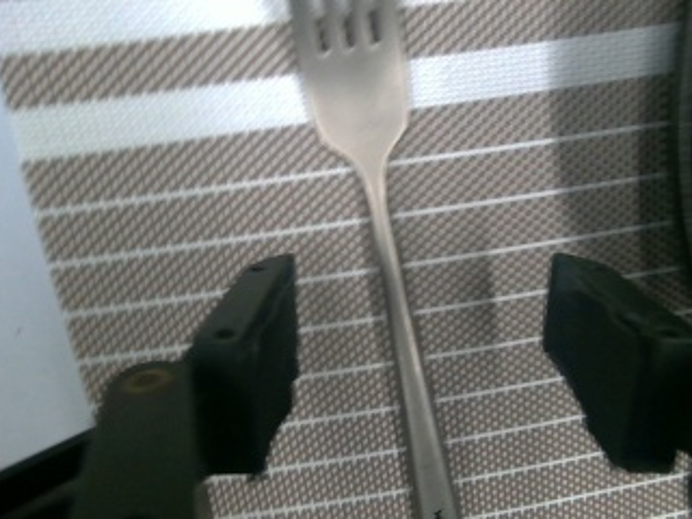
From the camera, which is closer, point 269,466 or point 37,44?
point 37,44

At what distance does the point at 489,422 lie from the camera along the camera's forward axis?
12.8 centimetres

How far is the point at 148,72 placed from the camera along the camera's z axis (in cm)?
10.9

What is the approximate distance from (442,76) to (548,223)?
0.149 ft

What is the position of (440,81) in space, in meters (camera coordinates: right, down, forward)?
(0.022, -0.042, 0.110)

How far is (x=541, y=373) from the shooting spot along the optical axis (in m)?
0.12

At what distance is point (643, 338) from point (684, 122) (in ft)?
0.16

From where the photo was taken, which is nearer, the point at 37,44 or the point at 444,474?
the point at 37,44

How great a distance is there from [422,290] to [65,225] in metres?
0.09

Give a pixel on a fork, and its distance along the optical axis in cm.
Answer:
[383, 206], 11.5 cm

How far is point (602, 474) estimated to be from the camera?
132 millimetres

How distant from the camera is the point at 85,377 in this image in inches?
4.98

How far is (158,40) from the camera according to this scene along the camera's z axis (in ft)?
0.35

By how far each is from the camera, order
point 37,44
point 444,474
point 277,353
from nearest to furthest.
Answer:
point 277,353
point 37,44
point 444,474

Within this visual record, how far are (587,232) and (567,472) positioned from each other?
0.07 meters

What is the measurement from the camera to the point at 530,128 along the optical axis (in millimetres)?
113

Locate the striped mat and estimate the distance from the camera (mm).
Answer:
[574, 163], 114 mm

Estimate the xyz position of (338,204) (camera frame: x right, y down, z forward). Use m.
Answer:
(-0.002, -0.014, 0.116)

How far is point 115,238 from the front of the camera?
11.8 cm
